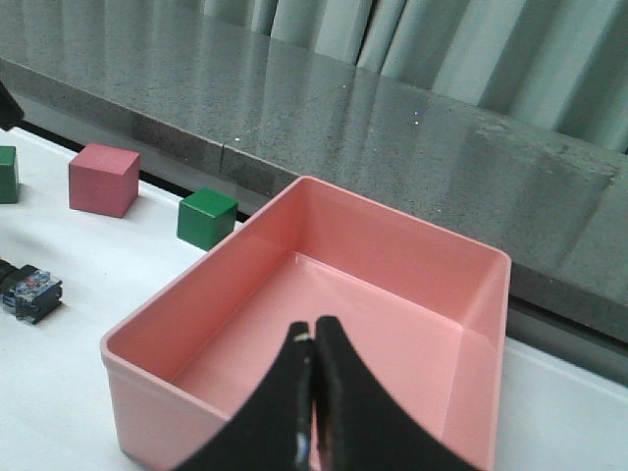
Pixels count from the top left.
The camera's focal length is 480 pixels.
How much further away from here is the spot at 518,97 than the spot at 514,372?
roughly 580 millimeters
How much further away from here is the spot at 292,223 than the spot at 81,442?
roughly 201 millimeters
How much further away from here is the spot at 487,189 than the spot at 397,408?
roughly 586 millimeters
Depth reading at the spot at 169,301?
roughly 348 millimeters
